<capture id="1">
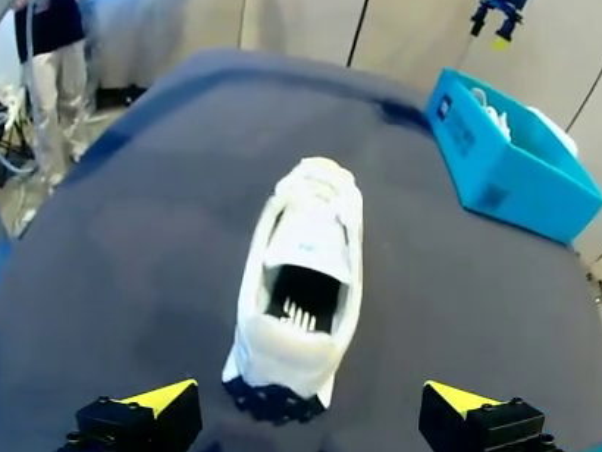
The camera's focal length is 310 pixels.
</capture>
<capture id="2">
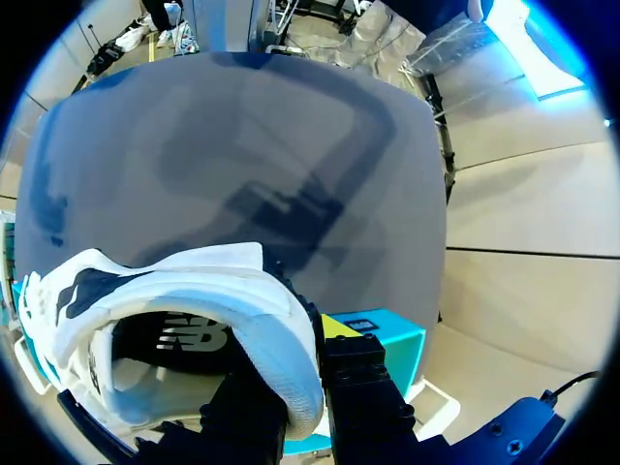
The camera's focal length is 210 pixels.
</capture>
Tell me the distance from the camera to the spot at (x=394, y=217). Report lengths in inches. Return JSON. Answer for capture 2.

{"estimate_in": 17.9}

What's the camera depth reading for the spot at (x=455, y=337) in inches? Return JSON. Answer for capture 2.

{"estimate_in": 46.5}

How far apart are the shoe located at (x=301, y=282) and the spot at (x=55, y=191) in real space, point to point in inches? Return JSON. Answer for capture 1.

{"estimate_in": 15.7}

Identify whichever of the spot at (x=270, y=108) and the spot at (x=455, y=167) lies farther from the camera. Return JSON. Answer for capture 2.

{"estimate": "spot at (x=455, y=167)"}

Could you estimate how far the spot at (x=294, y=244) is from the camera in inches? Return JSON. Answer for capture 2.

{"estimate_in": 15.4}

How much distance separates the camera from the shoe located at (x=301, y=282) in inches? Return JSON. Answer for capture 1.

{"estimate_in": 10.5}

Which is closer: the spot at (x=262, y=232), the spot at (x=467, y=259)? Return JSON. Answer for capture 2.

{"estimate": "spot at (x=262, y=232)"}

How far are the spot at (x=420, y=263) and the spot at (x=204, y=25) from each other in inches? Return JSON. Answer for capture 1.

{"estimate_in": 83.2}

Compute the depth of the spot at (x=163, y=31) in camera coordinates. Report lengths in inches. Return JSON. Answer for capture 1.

{"estimate_in": 68.0}

